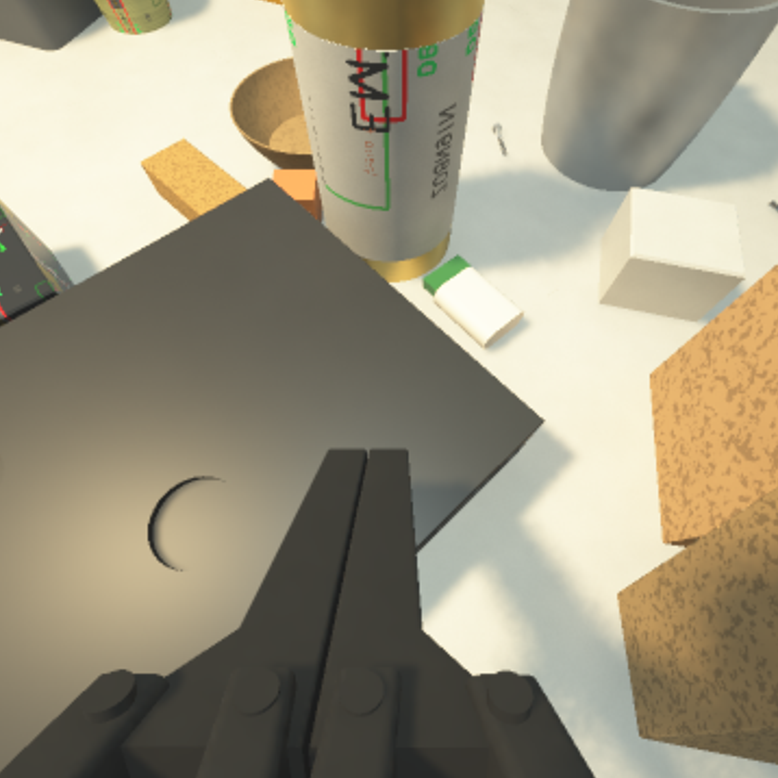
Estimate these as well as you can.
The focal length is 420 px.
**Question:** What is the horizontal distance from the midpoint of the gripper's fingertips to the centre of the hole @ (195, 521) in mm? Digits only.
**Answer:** 53

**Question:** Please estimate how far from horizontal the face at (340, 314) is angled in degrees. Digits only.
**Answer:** 0

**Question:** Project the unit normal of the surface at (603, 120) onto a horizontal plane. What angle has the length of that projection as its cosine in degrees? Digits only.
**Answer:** 5

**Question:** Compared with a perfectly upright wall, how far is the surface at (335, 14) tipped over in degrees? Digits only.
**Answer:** 0

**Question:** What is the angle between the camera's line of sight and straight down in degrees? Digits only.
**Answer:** 26

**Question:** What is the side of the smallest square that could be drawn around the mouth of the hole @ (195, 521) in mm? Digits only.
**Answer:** 27

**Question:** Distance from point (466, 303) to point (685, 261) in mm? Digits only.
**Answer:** 93

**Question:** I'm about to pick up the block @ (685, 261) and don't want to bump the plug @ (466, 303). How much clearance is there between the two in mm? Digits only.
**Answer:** 41

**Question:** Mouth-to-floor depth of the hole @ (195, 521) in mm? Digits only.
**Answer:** 3

